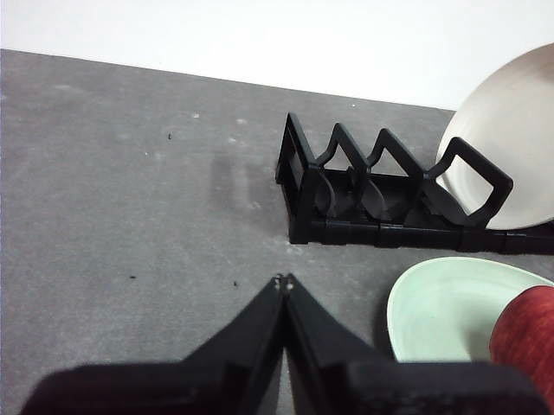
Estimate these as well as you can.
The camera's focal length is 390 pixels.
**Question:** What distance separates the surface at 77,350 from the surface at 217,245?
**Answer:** Estimated: 130 mm.

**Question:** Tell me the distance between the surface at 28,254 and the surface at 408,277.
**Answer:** Approximately 279 mm.

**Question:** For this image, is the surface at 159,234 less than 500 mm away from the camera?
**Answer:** Yes

